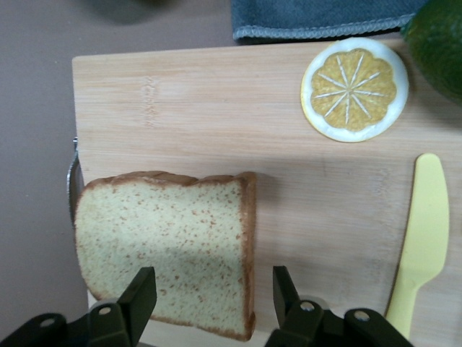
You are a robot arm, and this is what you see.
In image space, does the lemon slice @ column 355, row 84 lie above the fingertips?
Yep.
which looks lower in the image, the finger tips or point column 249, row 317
Point column 249, row 317.
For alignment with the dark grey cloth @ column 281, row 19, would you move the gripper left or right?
Right.
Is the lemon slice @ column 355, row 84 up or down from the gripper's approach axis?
Up.
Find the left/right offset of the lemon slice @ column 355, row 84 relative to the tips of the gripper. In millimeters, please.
Right: 82 millimeters.
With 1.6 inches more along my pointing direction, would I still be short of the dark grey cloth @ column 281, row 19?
Nope.
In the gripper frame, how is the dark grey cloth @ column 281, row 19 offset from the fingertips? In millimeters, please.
Right: 42 millimeters / up: 155 millimeters / forward: 30 millimeters.
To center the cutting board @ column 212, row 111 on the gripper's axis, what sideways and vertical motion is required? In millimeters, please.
Left: 3 millimeters / up: 99 millimeters.
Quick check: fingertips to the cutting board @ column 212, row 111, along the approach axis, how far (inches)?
1.5 inches.
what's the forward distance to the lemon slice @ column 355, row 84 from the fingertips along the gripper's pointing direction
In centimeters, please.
0.9 centimeters.
